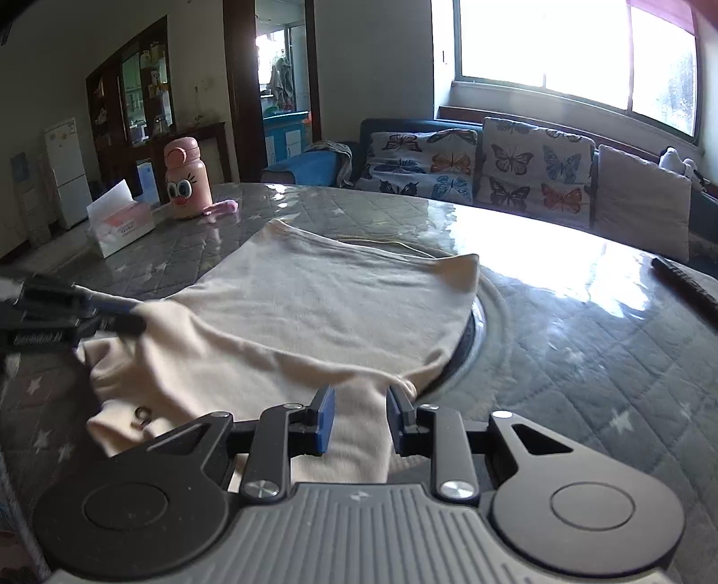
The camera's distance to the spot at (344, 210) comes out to 0.5 m.
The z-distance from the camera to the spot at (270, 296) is 0.3 m.
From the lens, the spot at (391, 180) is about 1.6 m away.
